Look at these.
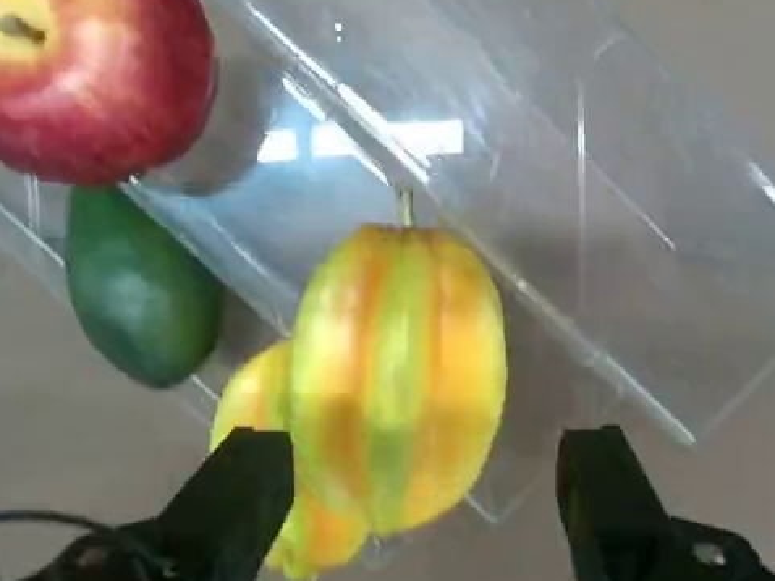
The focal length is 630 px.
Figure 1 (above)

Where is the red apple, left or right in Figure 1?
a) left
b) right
a) left

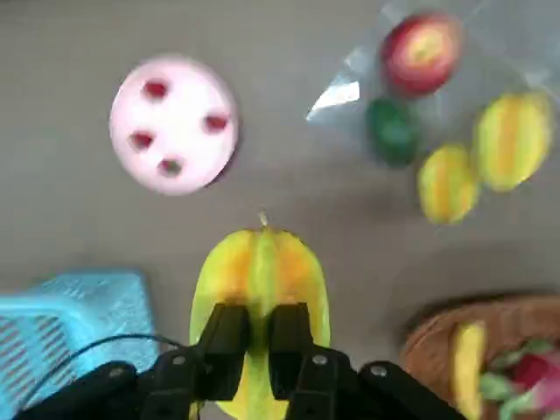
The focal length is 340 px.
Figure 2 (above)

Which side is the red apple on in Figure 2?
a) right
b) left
a) right

